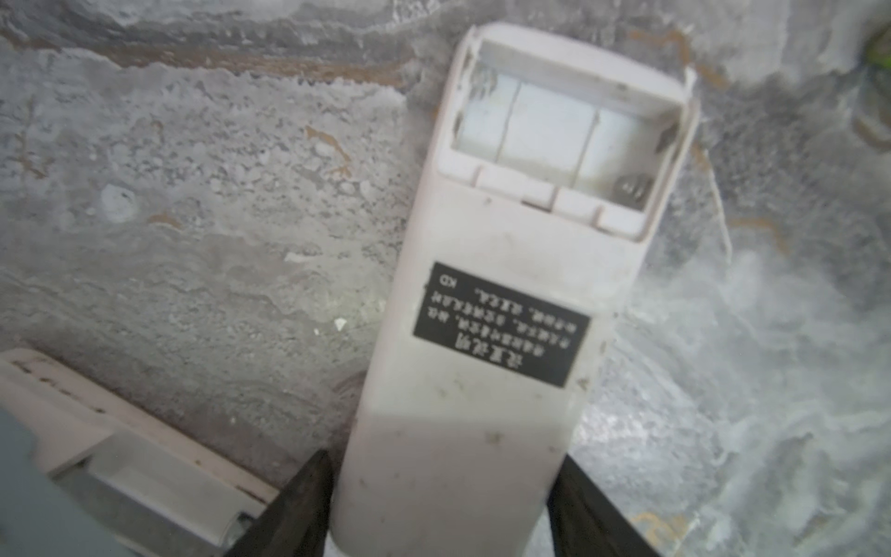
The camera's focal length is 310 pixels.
> how much do i slide the jaws over and up or down so they're lined up on the black rectangular label
Report lengths in centimetres. Round it.
Right by 1 centimetre / up by 5 centimetres.
> What's the distance from my viewpoint to the black rectangular label, in centimetres? Round it.
About 7 centimetres.
